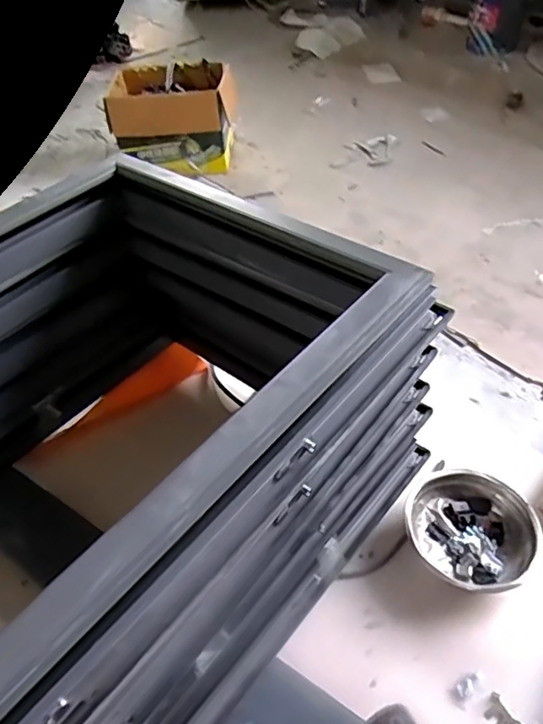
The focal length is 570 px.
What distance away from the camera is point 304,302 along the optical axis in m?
0.75

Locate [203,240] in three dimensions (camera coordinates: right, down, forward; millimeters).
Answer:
(-96, -172, 805)

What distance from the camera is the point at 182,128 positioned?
1628 millimetres

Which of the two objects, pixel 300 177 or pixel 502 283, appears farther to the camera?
pixel 300 177

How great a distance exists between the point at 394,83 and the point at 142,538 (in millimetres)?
2233

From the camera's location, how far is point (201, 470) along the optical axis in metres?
0.44

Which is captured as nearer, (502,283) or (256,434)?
(256,434)

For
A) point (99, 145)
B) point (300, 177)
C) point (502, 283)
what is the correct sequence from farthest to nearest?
point (99, 145) > point (300, 177) > point (502, 283)

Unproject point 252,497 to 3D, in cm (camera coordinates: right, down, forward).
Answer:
(-1.6, 11.4, 47.8)

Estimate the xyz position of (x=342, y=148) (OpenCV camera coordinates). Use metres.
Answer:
(0.228, -0.681, 1.820)

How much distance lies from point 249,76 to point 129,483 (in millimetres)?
1915

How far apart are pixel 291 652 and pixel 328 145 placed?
4.996ft

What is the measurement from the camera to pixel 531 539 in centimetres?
81.3

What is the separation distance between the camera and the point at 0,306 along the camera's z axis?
81.5cm

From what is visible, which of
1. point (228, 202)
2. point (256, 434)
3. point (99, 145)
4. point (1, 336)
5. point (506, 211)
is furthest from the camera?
point (99, 145)

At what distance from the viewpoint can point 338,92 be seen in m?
2.13

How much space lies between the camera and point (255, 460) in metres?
0.47

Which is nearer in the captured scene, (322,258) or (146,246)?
(322,258)

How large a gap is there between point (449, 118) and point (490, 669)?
5.859ft

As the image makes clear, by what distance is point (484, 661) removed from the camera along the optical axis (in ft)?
2.36

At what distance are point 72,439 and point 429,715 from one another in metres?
0.66

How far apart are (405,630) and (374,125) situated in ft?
5.46

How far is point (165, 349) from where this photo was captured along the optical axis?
3.657ft
